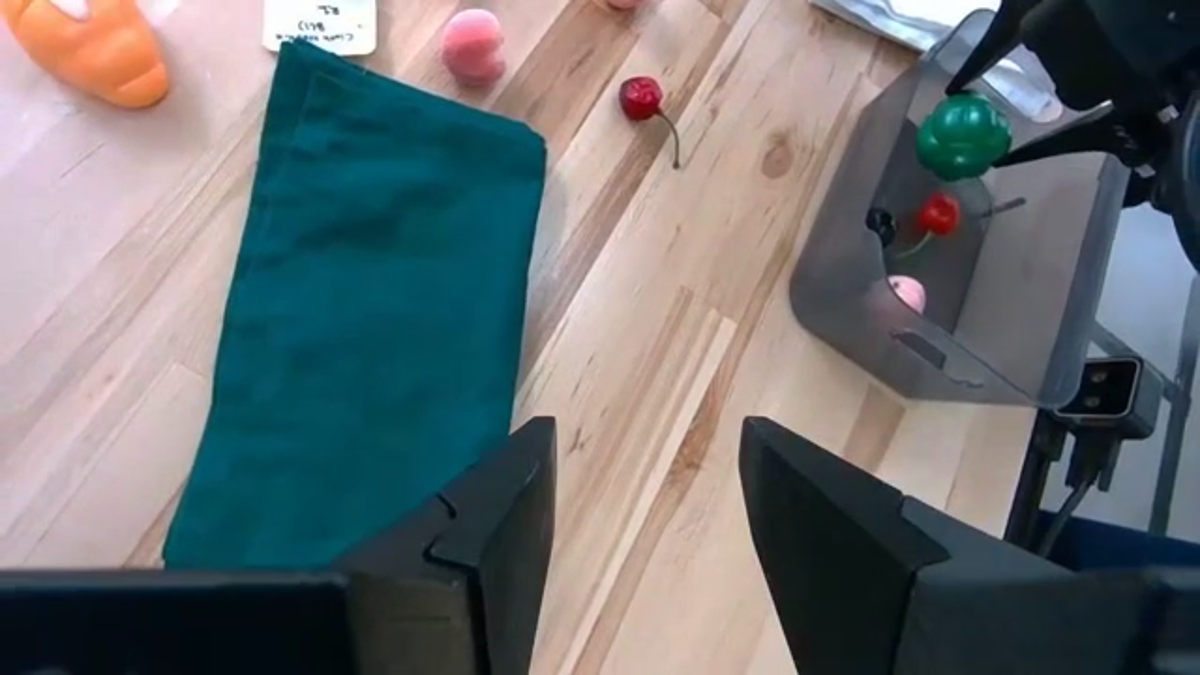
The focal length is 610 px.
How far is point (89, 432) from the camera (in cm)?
23.5
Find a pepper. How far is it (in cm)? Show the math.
Pixel: (964, 134)
Edges: (933, 110), (989, 166)
Size in the image = √((989 - 933)² + (166 - 110)²) = 79 px
True size ≈ 4.4 cm
Distance from the camera = focal length · true size / size in the image = 610 · 4.4 / 79 = 34.0 cm
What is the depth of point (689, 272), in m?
0.34
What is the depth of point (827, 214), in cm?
35.9
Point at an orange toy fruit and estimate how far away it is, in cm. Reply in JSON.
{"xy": [98, 49], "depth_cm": 23.6}
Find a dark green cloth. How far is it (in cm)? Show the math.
Pixel: (368, 355)
Edges: (227, 303), (516, 369)
Size in the image = √((516 - 227)² + (369 - 303)²) = 296 px
True size ≈ 12.4 cm
Distance from the camera = focal length · true size / size in the image = 610 · 12.4 / 296 = 25.6 cm
